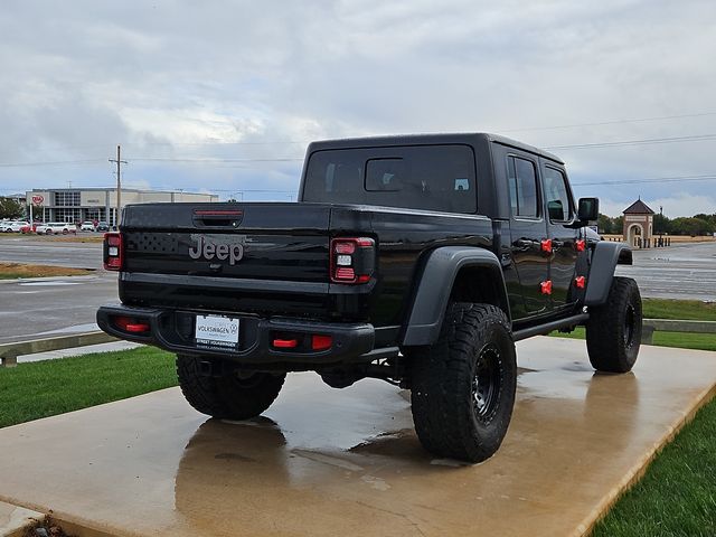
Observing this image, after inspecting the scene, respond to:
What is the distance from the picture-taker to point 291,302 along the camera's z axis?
3703mm

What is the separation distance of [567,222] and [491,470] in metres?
2.70

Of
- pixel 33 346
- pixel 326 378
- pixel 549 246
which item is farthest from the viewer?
pixel 33 346

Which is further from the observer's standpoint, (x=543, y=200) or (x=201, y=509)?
(x=543, y=200)

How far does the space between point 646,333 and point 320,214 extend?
21.0ft

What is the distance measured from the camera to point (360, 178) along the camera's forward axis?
18.2 ft

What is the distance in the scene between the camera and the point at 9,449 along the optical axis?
4.49m

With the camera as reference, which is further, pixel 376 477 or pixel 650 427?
pixel 650 427

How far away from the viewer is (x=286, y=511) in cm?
362

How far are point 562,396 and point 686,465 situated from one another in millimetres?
1749

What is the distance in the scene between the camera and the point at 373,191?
5.47 metres

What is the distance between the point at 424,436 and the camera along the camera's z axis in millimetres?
4246

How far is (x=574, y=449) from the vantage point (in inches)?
184

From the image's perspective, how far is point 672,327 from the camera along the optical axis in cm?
893

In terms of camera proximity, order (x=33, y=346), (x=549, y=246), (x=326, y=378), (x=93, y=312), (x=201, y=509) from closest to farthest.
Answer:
(x=201, y=509)
(x=326, y=378)
(x=549, y=246)
(x=33, y=346)
(x=93, y=312)

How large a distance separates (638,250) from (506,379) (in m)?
60.6

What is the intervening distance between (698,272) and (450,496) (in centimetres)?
3209

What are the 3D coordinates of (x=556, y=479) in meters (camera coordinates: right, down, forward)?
(1.06, 1.12, 4.12)

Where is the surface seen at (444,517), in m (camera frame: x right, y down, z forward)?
(0.40, 1.15, 3.57)

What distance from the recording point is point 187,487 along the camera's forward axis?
3938 mm

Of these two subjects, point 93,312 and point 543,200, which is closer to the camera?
point 543,200

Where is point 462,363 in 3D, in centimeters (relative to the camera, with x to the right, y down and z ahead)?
(55, 50, 409)

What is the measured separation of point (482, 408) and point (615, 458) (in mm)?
811
